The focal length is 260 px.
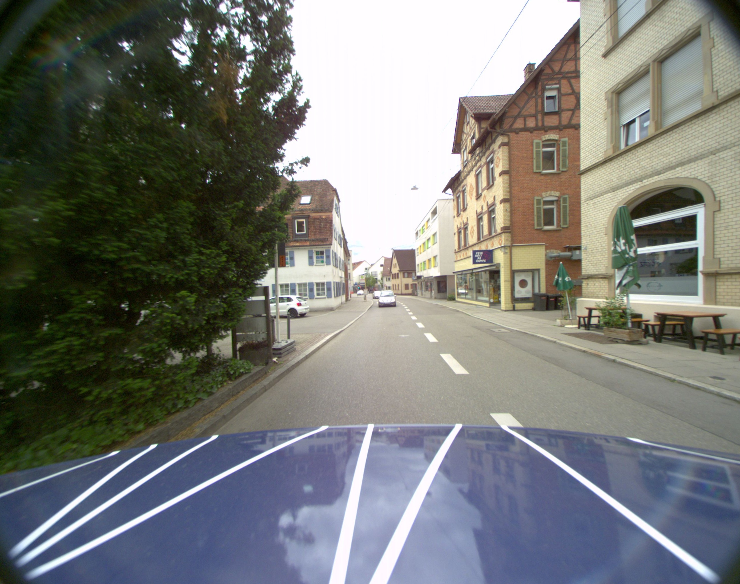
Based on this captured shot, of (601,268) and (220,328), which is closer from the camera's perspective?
(220,328)

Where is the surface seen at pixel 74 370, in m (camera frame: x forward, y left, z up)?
(2.10, 2.40, -0.61)

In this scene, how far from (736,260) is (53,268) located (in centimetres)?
1085

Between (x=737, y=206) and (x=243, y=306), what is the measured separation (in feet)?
33.0

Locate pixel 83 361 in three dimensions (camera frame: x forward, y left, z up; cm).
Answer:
(209, 232, -54)

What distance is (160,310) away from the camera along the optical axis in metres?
2.53

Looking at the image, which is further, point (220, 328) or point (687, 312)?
point (687, 312)

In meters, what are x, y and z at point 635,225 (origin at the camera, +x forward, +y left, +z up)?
(7.63, -7.77, 2.03)

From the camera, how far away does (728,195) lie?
5737 mm

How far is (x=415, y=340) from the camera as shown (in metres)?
8.95

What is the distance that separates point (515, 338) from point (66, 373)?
1003 cm

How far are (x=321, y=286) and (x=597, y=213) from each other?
1775cm

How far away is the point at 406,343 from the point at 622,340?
5.49m

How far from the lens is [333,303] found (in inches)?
854

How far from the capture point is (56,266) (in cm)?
178

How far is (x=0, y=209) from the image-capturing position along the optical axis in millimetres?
1483

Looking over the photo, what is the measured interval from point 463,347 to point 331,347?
3.98 metres

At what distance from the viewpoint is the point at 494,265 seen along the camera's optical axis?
54.3ft

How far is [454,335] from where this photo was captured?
380 inches

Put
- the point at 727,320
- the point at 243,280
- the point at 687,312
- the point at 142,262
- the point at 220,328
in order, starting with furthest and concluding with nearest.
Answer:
the point at 687,312, the point at 727,320, the point at 243,280, the point at 220,328, the point at 142,262

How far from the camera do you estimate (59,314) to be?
6.37ft

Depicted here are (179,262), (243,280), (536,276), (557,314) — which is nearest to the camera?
(179,262)

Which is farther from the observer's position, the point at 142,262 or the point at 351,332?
the point at 351,332
